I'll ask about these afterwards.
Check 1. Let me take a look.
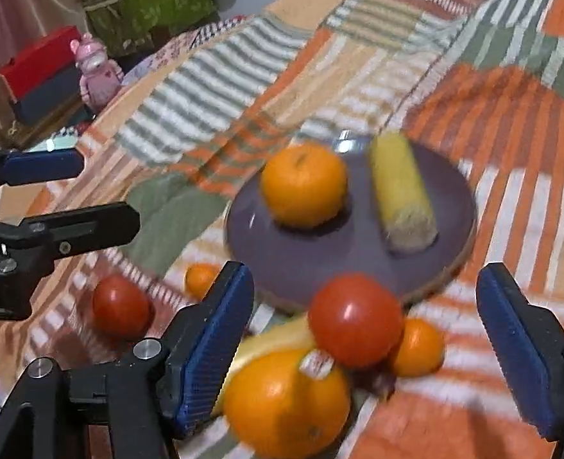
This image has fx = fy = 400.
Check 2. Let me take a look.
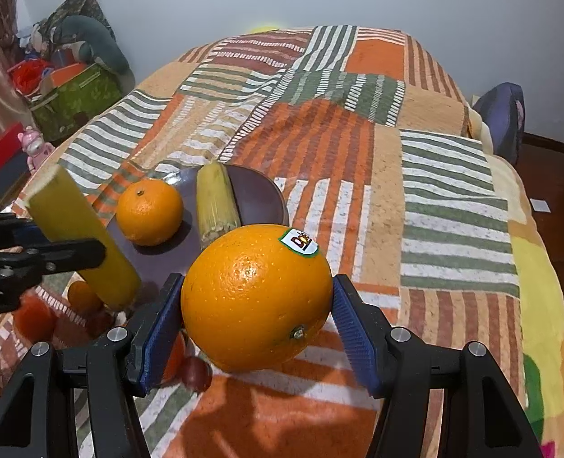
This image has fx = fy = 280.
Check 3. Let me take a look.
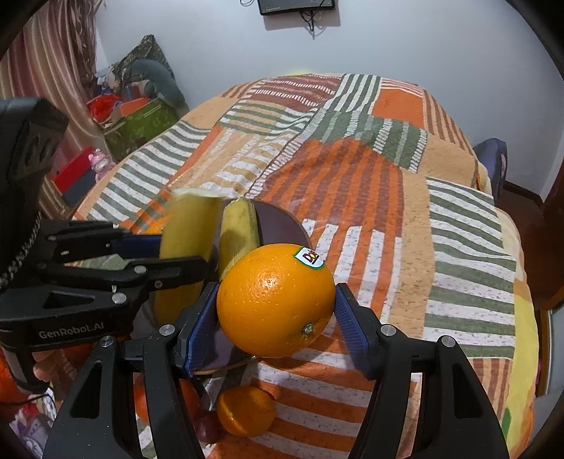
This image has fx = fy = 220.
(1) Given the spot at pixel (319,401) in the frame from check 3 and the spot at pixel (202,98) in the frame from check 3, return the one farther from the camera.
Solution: the spot at pixel (202,98) in the frame from check 3
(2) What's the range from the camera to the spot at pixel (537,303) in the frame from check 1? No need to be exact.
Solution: ~0.21 m
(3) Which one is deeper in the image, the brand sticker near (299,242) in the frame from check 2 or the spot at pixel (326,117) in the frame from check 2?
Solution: the spot at pixel (326,117) in the frame from check 2
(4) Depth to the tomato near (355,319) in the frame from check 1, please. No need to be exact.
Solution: ~0.18 m
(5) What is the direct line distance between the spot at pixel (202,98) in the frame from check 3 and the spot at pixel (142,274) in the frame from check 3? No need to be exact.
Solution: ~1.58 m
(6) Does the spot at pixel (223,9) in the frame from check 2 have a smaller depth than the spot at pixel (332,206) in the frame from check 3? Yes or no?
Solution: no
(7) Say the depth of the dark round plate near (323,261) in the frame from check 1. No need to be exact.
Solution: ~0.29 m
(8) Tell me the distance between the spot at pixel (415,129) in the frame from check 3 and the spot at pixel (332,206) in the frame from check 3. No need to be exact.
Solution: ~0.25 m
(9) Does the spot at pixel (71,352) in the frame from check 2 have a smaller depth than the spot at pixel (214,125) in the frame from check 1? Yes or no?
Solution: yes
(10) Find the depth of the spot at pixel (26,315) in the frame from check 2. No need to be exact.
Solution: ~0.17 m
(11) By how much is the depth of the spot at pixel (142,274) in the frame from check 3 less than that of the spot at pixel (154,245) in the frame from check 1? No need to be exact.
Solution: 0.24 m
